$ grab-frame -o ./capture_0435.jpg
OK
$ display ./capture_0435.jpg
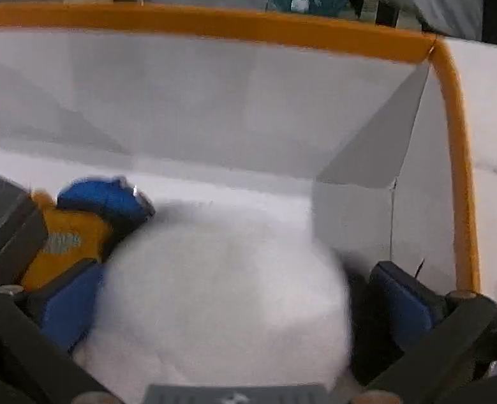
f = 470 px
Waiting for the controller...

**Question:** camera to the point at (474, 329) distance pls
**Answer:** The camera sees the point at (474, 329) at a depth of 79 millimeters.

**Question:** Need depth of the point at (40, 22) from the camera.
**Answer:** The estimated depth of the point at (40, 22) from the camera is 223 millimeters.

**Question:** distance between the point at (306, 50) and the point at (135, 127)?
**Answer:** The real-world distance between the point at (306, 50) and the point at (135, 127) is approximately 117 millimeters.

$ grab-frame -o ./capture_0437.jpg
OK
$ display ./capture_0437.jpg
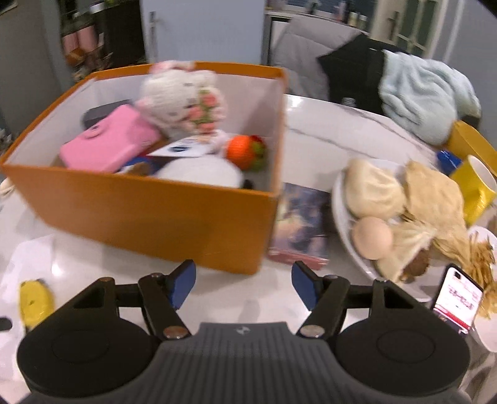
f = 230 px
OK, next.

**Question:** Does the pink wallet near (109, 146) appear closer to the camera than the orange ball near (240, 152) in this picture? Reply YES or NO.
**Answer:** YES.

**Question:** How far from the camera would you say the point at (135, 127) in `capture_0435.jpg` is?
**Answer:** The camera's distance to the point at (135, 127) in `capture_0435.jpg` comes out to 275 millimeters.

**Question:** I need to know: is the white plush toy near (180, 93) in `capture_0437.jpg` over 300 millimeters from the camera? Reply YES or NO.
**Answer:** NO.

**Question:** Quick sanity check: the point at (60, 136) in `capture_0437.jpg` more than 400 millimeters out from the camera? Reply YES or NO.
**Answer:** NO.

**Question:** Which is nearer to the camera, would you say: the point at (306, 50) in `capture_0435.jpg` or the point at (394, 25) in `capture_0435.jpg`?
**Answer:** The nearer to the camera, of the point at (306, 50) in `capture_0435.jpg` and the point at (394, 25) in `capture_0435.jpg`, is the point at (306, 50) in `capture_0435.jpg`.

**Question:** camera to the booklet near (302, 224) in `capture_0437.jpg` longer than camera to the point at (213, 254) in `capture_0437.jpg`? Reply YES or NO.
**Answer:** YES.

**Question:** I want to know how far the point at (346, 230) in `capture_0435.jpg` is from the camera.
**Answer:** The distance from the camera to the point at (346, 230) in `capture_0435.jpg` is 263 millimeters.

